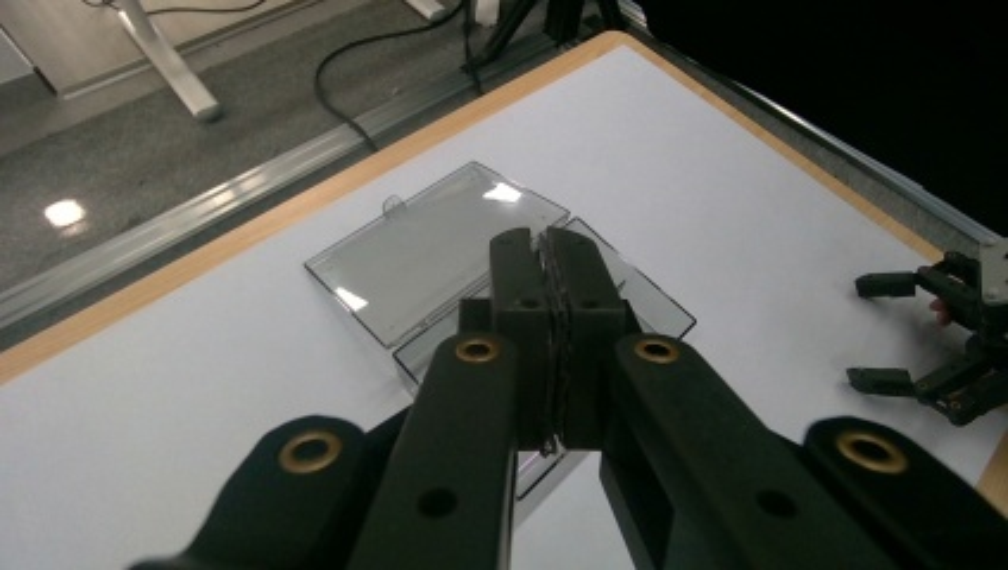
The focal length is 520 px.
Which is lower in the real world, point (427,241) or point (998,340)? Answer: It's point (427,241).
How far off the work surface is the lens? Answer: It's 364 millimetres up.
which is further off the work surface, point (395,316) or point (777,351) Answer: Point (395,316) is higher.
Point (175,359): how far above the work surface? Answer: It's 0 millimetres up.
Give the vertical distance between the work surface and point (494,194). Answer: It's 18 millimetres up.
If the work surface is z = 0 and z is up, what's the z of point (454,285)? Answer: It's 34 millimetres up.
